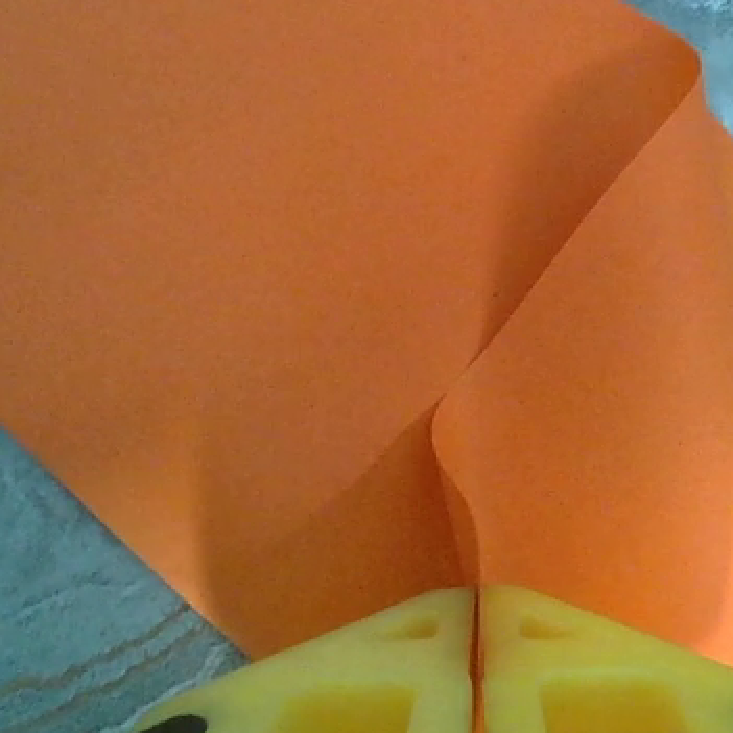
how far ahead along the gripper direction is the thin bright orange paper at (360, 253)
Give it in mm. Use a full sentence. To be level with the thin bright orange paper at (360, 253), the gripper must still advance 25 mm.
Sideways move to line up with the thin bright orange paper at (360, 253), please. Give it in mm. Use a full sentence. To be in line with the thin bright orange paper at (360, 253), the fingertips should slide 14 mm left.
How big a vertical shift, in the gripper's own frame, aims the gripper at the thin bright orange paper at (360, 253)? Give it in mm. Use a full sentence. The TCP, moving up or down in the tool frame to center on the thin bright orange paper at (360, 253), needs to go 36 mm up.
